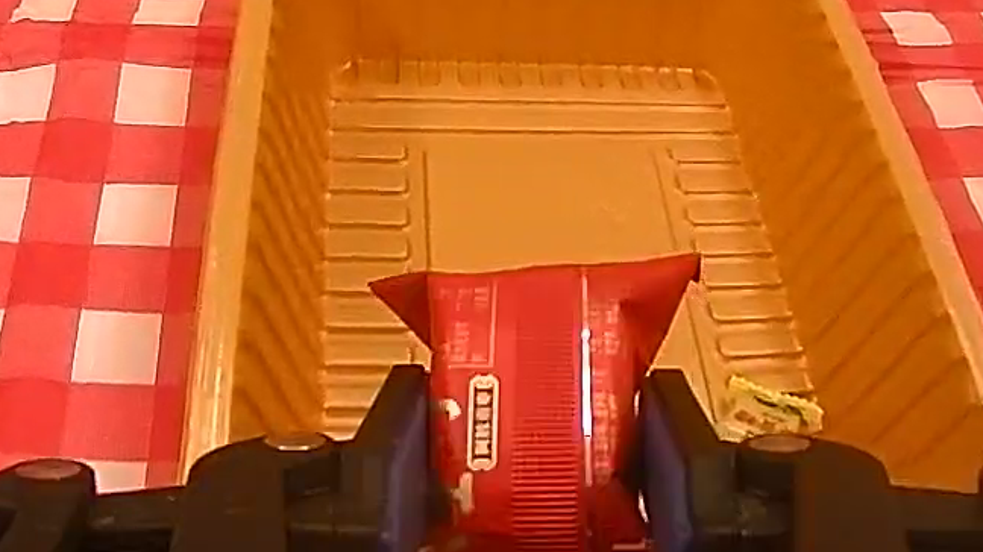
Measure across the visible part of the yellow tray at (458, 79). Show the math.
Actual size: about 21.5 cm
Edges: (216, 174), (932, 198)
Size in pixels = sqrt((932 - 216)^2 + (198 - 174)^2) = 716 px
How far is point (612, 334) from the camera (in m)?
0.15
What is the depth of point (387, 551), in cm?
10.1
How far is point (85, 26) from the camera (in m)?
0.44
